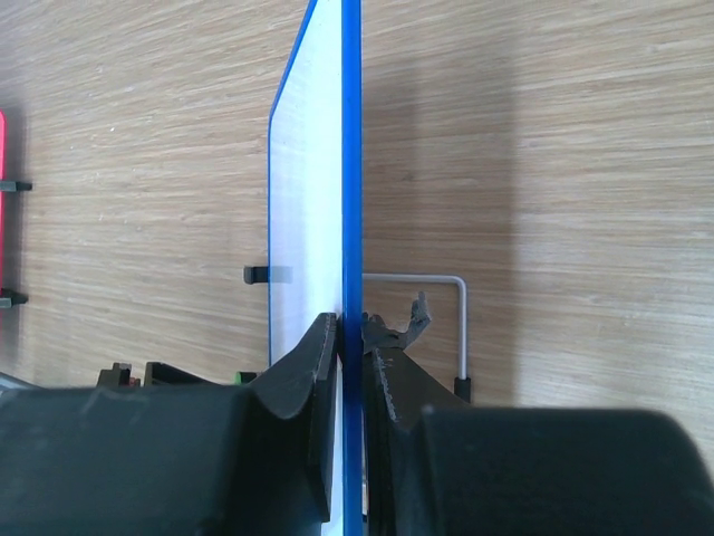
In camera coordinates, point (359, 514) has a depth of 5 in.
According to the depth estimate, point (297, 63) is 9 in from the camera.
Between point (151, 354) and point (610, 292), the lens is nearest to point (610, 292).
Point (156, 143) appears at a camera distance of 17 in.
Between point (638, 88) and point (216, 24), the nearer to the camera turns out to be point (638, 88).
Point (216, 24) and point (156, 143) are 5 in apart.
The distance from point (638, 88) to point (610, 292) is 4 in.
